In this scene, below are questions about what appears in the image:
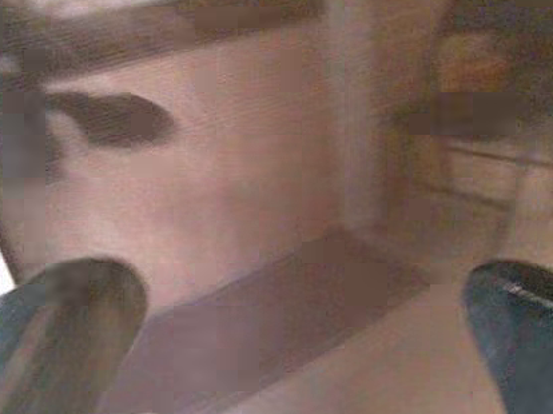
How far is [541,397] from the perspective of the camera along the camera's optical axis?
7.6cm

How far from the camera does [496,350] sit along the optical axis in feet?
0.266

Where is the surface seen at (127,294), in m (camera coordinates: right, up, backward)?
(-0.026, -0.015, -0.092)

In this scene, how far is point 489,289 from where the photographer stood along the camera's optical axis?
83 millimetres

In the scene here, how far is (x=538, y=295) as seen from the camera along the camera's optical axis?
0.075 m

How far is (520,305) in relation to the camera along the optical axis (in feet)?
0.249

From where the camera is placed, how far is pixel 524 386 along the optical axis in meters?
0.079

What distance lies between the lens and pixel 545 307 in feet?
0.242

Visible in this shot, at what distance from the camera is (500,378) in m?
0.082

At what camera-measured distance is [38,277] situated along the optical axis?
0.283 feet
